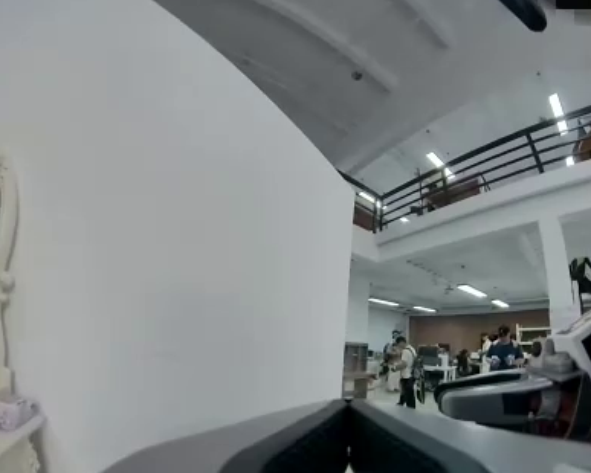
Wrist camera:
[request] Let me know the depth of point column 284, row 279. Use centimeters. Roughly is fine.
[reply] Roughly 101 centimeters.
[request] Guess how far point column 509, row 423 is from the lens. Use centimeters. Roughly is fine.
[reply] Roughly 9 centimeters.
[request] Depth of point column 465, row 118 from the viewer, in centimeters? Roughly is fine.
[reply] Roughly 401 centimeters.
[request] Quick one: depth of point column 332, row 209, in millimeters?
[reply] Roughly 1267 millimeters.
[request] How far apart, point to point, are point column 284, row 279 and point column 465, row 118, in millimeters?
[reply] Roughly 5418 millimeters.
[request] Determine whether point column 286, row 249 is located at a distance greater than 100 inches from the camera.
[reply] Nope.
